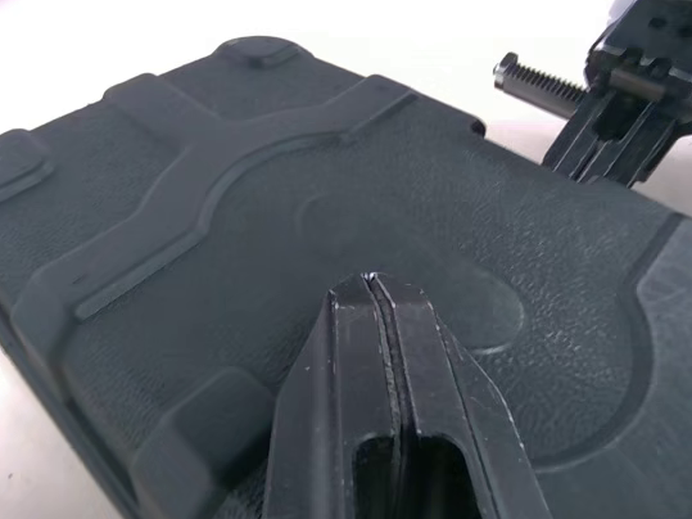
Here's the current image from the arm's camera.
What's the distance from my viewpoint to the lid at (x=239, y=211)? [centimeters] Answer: 12.5
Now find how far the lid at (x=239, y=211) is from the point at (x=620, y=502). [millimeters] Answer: 98
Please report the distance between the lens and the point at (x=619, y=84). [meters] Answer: 0.170
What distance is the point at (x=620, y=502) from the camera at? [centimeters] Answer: 8.6
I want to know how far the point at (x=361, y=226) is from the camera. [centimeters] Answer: 12.4
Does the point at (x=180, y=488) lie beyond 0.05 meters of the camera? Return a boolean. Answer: True
